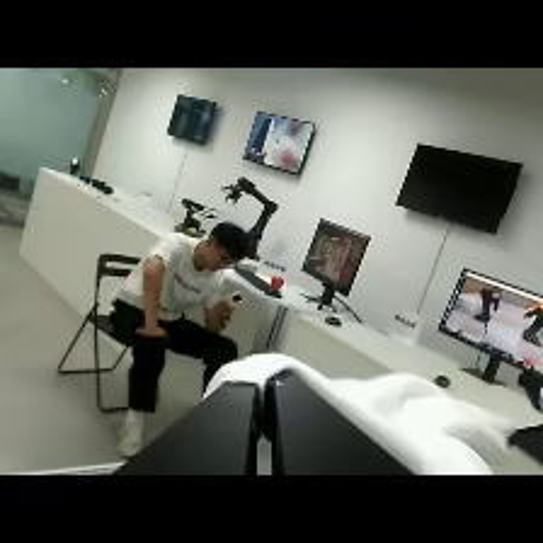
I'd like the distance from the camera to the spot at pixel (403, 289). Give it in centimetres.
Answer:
376.3 cm
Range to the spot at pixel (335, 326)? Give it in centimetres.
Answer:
299.2 cm
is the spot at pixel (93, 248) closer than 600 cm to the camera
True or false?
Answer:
true
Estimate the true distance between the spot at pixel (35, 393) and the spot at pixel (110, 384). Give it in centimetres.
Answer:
53.3 cm
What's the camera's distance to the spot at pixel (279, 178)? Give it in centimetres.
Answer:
457.6 cm
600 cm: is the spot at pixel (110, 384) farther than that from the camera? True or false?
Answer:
false
